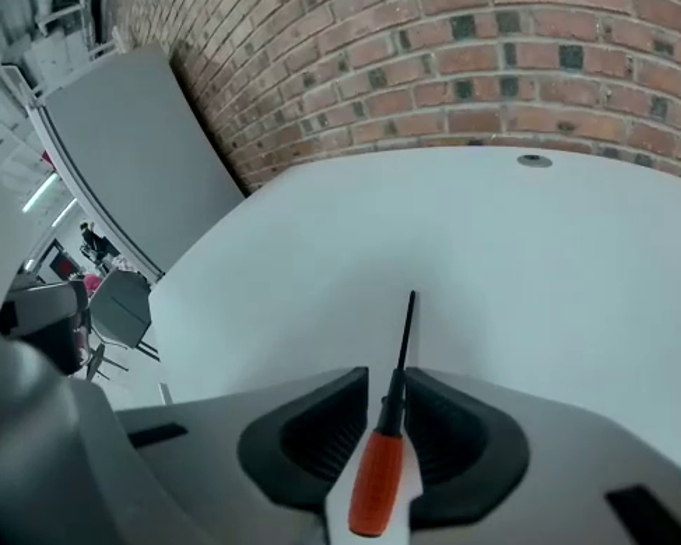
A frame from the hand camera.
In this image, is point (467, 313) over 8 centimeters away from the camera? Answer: Yes
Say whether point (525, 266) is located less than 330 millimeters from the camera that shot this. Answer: Yes
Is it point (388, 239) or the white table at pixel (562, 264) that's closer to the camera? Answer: That would be the white table at pixel (562, 264).
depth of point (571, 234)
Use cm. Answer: Maybe 13.0 centimeters.
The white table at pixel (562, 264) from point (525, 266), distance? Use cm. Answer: approx 3.7 centimeters
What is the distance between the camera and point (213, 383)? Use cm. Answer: Point (213, 383) sits about 20.7 centimeters away.
